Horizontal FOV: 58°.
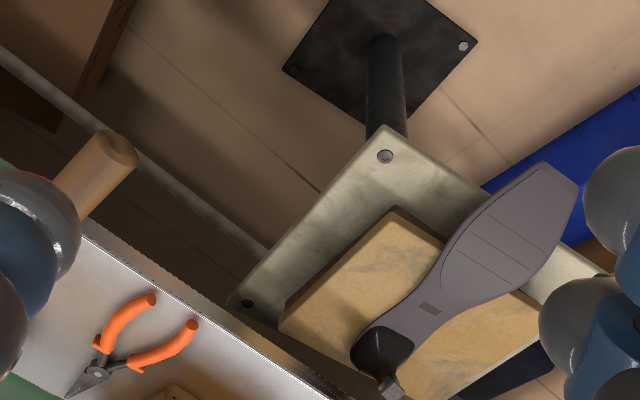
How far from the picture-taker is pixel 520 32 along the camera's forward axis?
103.8cm

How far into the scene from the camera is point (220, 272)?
1.46 meters

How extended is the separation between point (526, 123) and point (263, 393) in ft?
2.84

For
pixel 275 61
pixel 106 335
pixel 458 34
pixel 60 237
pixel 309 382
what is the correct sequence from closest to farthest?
pixel 60 237, pixel 106 335, pixel 309 382, pixel 458 34, pixel 275 61

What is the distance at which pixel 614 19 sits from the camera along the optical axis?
1012 millimetres

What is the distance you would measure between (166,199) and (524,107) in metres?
0.80

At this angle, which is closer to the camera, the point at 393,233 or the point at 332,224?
the point at 393,233

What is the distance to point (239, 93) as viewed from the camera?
1.15m

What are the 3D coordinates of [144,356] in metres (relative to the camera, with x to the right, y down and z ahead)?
(-0.136, 0.121, 0.448)

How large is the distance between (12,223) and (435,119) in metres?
1.11

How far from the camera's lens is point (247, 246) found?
1057 mm

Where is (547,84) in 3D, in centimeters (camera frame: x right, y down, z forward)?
(42.9, -21.8, 109.4)

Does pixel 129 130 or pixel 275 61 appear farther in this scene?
pixel 129 130

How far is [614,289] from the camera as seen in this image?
0.11m

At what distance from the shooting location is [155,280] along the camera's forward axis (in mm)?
411

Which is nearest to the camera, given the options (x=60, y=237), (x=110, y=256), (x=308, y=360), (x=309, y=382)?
(x=60, y=237)

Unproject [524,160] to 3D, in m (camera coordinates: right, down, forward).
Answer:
(0.420, -0.081, 1.191)

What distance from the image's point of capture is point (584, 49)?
104.9 cm

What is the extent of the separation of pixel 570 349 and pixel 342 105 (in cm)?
105.1

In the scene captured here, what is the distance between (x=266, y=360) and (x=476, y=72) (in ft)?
2.65

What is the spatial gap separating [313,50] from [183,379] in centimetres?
74.0

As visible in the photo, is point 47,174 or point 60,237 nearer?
point 60,237

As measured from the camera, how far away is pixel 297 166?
1250mm
